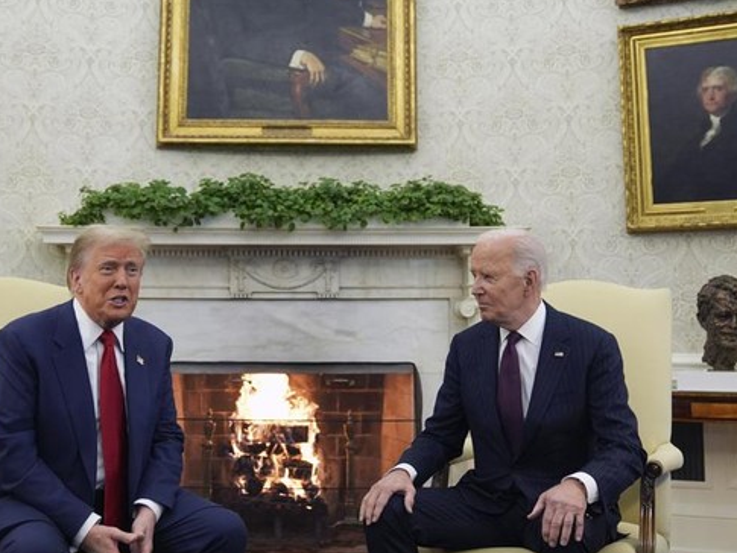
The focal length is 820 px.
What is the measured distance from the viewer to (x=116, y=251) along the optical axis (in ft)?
7.70

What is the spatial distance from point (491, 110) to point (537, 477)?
309cm

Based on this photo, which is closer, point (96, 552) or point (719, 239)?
point (96, 552)

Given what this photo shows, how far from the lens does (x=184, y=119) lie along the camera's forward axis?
488 cm

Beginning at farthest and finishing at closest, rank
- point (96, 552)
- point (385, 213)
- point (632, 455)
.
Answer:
point (385, 213) → point (632, 455) → point (96, 552)

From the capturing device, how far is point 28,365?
7.43ft

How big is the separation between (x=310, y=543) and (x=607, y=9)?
3.60 meters

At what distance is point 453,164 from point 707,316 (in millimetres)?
1638

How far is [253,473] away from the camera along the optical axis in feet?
15.2

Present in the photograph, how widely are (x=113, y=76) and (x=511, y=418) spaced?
345 centimetres

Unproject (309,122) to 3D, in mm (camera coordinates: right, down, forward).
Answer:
(-365, -944, 5001)

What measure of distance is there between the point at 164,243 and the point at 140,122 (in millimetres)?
903

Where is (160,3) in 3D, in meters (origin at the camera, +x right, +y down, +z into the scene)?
(-1.28, -1.69, 4.94)

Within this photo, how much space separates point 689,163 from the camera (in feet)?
16.1

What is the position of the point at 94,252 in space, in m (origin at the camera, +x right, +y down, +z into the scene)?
(-0.81, -0.07, 2.35)

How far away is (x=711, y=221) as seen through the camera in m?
4.83

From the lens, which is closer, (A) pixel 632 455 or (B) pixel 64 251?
(A) pixel 632 455

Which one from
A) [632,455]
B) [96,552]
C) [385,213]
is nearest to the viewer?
[96,552]

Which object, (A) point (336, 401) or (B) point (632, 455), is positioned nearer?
(B) point (632, 455)

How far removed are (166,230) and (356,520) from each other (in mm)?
1945

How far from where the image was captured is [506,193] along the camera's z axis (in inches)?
201

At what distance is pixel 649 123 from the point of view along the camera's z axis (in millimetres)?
4983

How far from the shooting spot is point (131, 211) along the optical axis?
4456 millimetres
